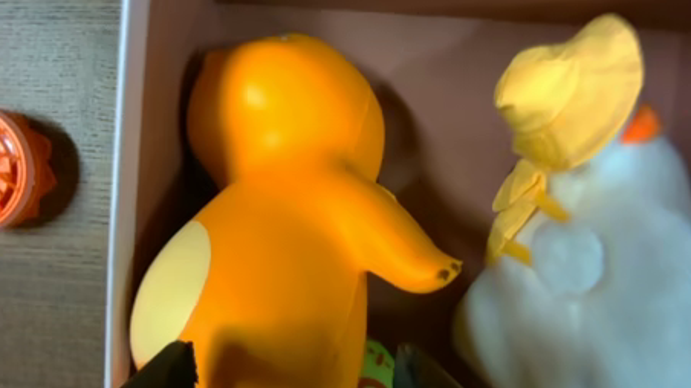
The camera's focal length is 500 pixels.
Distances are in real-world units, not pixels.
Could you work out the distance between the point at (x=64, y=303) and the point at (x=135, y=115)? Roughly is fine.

13 cm

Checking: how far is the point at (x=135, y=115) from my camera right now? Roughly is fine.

12 cm

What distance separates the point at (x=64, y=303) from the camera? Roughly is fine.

21 cm

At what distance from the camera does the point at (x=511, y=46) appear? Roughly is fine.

21 cm

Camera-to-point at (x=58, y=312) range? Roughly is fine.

21 cm

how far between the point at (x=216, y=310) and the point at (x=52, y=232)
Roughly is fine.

14 cm

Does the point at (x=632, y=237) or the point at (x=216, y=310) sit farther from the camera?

the point at (x=632, y=237)

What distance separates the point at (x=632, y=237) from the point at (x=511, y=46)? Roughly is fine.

9 cm

